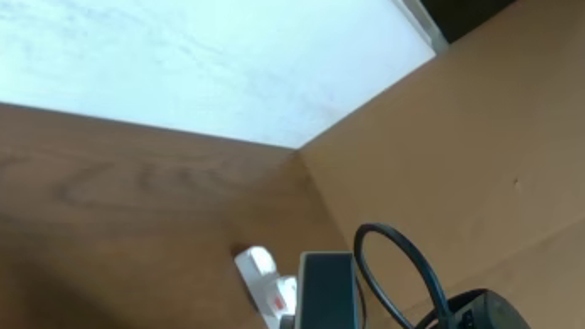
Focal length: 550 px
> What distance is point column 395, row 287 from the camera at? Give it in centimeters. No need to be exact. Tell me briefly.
Maybe 110 cm.
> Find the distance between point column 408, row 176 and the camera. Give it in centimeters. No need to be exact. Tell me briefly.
Approximately 109 cm.
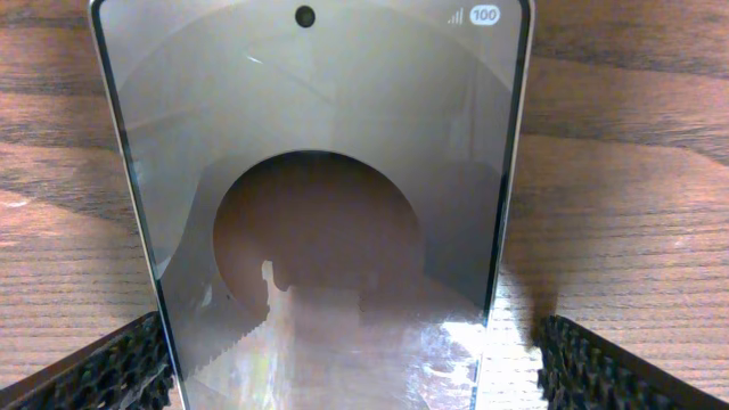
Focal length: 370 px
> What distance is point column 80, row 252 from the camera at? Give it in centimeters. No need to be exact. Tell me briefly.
Maybe 9 cm.
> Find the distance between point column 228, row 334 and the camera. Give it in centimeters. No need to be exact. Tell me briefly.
Approximately 9 cm.
